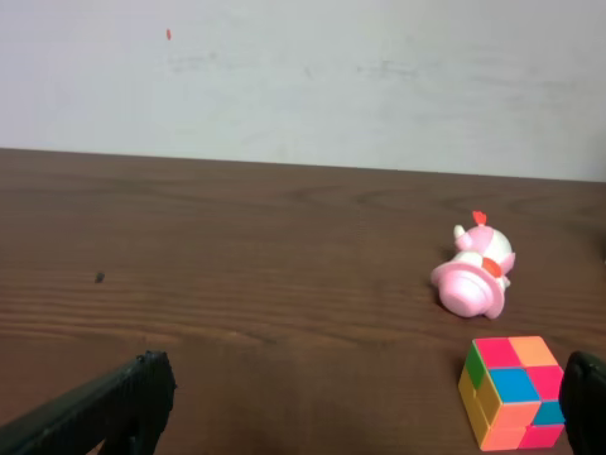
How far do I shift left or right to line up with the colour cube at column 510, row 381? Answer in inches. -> 3.6 inches right
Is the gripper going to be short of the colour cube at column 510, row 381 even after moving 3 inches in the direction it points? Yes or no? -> yes
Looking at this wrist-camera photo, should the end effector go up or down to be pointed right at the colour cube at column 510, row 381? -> down
